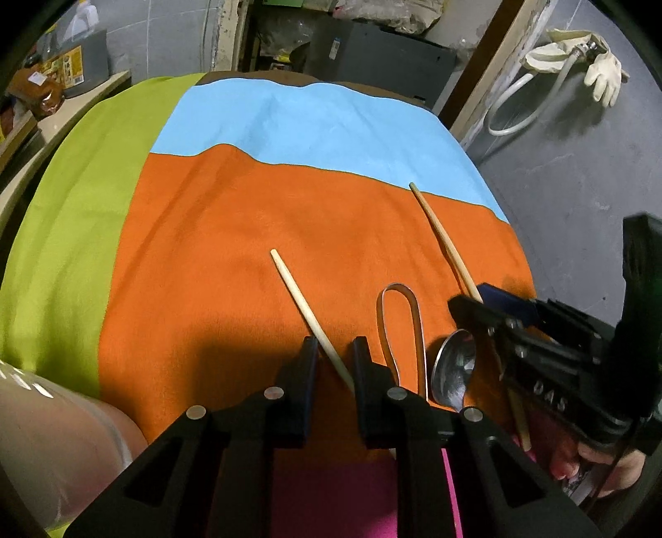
Input: How far into the scene is the tan looped strip located at (401,327), counting from the camera?
A: 270 millimeters
B: 73 millimeters
C: 140 millimeters
Output: C
Input: Give an estimate of the distance between the metal spoon located at (453,368) and the orange cloth located at (248,257).
A: 127 millimeters
B: 229 millimeters
Output: A
Input: depth of point (486,221) relative to point (523,342), how much more
A: 27 millimeters
B: 54 millimeters
C: 109 millimeters
Output: C
Input: Which lies at a shorter distance from the camera: point (484,135) or the metal spoon located at (453,368)?
A: the metal spoon located at (453,368)
B: point (484,135)
Output: A
